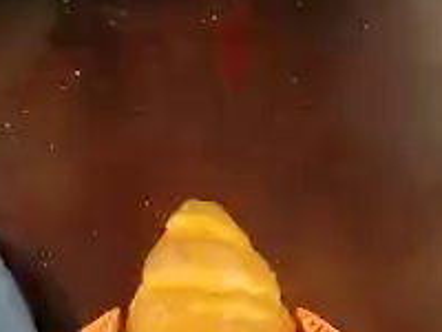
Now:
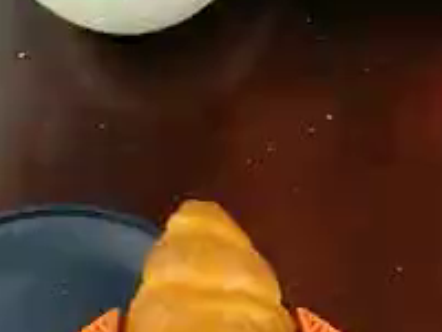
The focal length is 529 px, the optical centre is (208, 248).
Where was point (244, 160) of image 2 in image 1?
[2, 124]
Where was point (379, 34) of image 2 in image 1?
out of view
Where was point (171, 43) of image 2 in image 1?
out of view
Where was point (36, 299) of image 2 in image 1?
out of view
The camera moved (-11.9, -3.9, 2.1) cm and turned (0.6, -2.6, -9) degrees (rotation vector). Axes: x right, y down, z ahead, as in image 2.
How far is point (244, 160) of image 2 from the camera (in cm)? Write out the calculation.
In image 1: (2, 124)
Lens distortion: small
With the camera's turn undone = (2, 124) rotated by (-0.6, 2.6, 9) degrees = (51, 103)
Disparity in x = 51 - 244 = -193 px
Pixels from centre = 51 - 208 = -157 px
Depth = (focal length * move right - pixels from centre * move ahead) / disparity = (529 * (-11.9) - (-157) * 2.1) / (-193) = (-6295.1 - (-329.7)) / (-193) = -5965.4 / (-193) = 30.9 cm
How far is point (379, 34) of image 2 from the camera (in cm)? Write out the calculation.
In image 1: out of view, so can't triangulate
Estimated depth ≈ 31.9 cm
